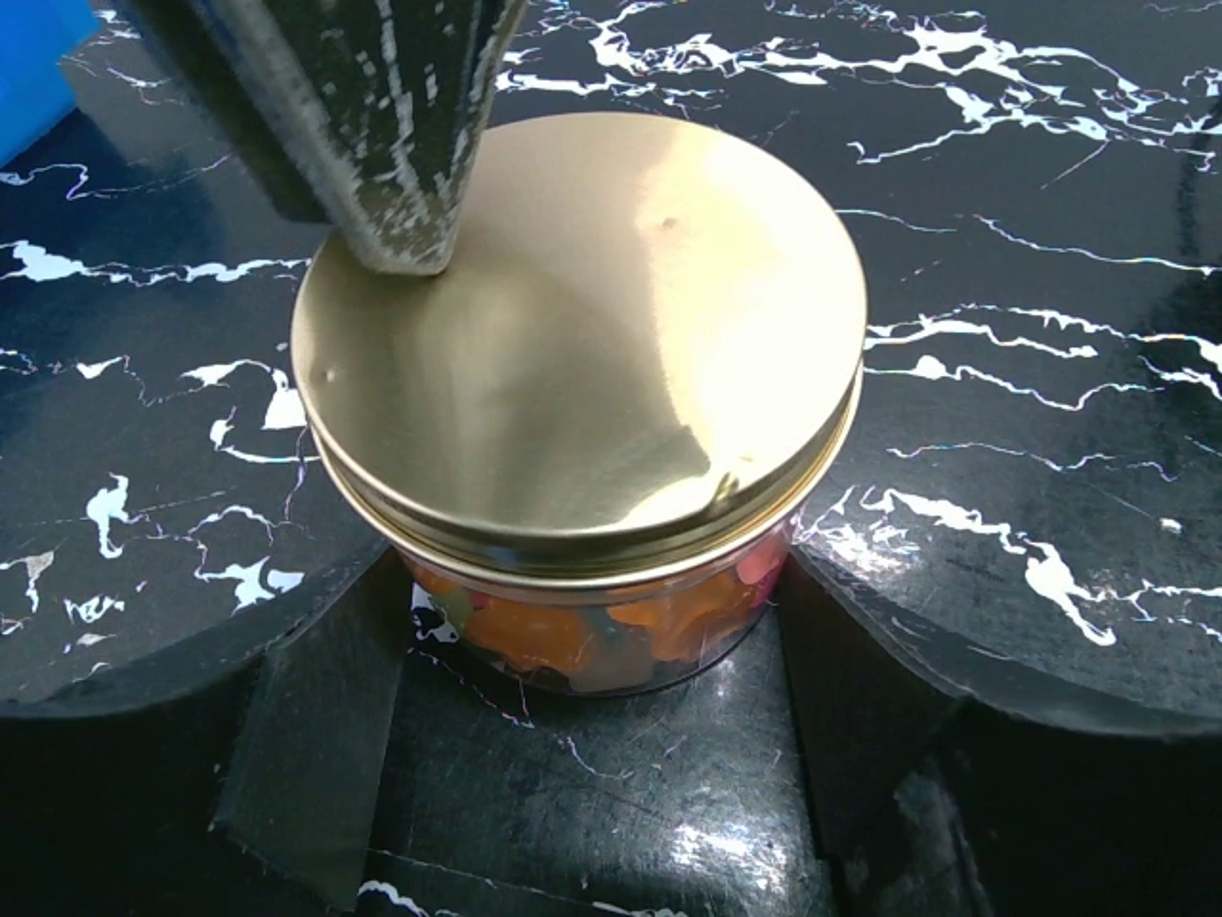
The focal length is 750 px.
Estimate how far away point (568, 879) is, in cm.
12.7
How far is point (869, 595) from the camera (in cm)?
11.3
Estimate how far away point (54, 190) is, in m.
0.240
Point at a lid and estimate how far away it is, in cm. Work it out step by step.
Position in the image: (617, 386)
Edge pixels: (293, 344), (862, 344)
Span in pixels = 862 − 293 = 569 px
Real span ≈ 7.7 cm
Depth = focal length × real span / span in pixels = 750 × 7.7 / 569 = 10.1 cm
